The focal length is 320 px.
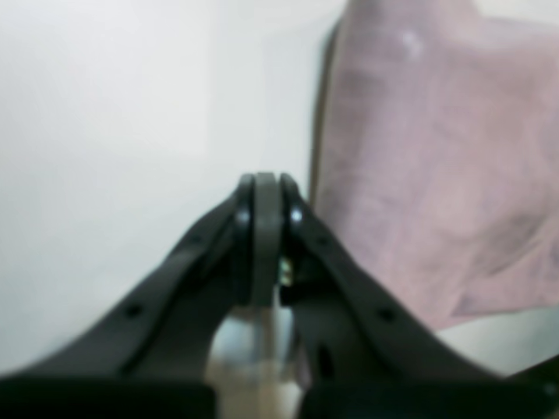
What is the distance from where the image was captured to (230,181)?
109mm

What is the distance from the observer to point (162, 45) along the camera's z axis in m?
0.093

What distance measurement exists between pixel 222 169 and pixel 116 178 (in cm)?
3.3

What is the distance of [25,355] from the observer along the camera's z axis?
0.285 feet

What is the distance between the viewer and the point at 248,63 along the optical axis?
0.347 feet

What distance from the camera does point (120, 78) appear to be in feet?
0.294

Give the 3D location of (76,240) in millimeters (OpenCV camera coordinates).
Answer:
(-60, 9, 90)

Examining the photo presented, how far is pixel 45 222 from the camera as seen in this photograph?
0.085 metres

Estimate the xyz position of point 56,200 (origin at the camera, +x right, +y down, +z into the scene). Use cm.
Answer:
(-6.4, -0.3, 8.6)

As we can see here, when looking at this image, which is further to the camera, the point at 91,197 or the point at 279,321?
the point at 279,321

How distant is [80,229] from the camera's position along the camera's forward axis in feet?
0.294

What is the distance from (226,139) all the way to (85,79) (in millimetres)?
44

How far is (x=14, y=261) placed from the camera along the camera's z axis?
83mm

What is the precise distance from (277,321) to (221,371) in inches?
1.11

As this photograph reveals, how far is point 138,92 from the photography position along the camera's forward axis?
0.092m

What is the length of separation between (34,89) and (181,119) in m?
0.039

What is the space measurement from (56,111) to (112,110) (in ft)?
0.047

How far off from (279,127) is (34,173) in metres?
0.077

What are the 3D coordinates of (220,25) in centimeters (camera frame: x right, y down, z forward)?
(-1.9, -5.9, 10.0)

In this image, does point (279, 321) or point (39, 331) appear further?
point (279, 321)
